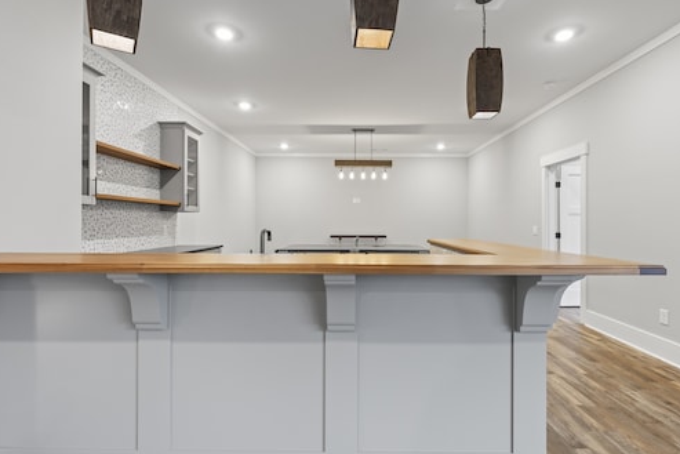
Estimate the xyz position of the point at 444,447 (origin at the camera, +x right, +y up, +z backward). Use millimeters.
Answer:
(446, -933, -1711)

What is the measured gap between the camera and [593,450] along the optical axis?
1989 millimetres

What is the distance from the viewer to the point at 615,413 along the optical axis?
2380 mm

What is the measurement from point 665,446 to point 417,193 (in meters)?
7.27

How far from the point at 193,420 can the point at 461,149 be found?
25.5 feet

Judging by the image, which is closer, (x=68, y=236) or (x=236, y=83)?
(x=68, y=236)

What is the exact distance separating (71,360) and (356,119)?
4900mm

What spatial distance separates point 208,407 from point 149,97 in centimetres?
380

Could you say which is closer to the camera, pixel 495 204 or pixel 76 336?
pixel 76 336

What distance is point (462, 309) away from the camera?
171 centimetres

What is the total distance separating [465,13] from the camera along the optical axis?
9.50 feet

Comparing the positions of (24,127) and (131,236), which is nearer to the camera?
(24,127)

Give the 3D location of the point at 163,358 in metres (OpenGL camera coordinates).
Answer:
(-0.74, -0.55, -1.75)

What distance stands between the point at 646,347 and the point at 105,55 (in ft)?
17.7

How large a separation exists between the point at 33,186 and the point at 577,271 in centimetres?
246

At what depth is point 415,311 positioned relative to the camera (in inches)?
67.6

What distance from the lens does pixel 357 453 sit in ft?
5.65

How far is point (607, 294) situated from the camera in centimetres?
397

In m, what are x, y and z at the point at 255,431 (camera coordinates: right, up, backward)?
(-0.35, -0.87, -1.75)

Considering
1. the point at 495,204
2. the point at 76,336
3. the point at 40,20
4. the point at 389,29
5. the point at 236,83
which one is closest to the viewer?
the point at 389,29

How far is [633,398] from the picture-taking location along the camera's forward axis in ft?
8.48

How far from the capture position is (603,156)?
400 cm

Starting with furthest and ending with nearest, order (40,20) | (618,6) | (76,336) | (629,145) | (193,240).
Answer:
(193,240), (629,145), (618,6), (40,20), (76,336)
